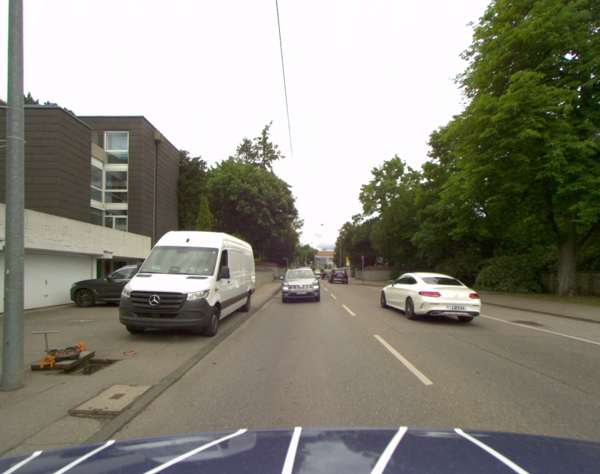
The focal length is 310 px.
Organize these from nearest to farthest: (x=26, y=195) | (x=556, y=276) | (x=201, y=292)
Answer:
(x=201, y=292) < (x=26, y=195) < (x=556, y=276)

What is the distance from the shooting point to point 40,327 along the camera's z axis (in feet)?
27.0

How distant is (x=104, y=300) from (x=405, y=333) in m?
10.9

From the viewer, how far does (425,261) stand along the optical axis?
31.7 metres

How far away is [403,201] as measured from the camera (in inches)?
1234

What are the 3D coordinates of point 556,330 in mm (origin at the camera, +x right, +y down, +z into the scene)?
(7426, 2714, 8832)

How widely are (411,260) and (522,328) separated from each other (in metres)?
23.7

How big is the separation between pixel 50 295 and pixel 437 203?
24.4 metres

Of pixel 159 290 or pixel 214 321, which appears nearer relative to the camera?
pixel 159 290

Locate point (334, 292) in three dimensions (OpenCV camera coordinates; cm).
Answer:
(228, 378, 2070)

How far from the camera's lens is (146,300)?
6.14 m

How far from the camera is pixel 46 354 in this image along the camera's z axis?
225 inches

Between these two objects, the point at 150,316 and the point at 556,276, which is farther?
the point at 556,276

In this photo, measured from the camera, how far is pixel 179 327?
6.09m

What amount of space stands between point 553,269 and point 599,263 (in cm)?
222

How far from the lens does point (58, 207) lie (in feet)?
48.2

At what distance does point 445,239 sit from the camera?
984 inches

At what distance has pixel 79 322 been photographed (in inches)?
360

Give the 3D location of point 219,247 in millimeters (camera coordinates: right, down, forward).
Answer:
(-2058, 294, 7983)

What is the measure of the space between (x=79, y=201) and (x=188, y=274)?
41.4ft

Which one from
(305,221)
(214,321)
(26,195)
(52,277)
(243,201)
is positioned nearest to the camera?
(214,321)

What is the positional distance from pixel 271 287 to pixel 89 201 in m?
13.1

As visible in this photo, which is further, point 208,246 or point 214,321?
point 208,246
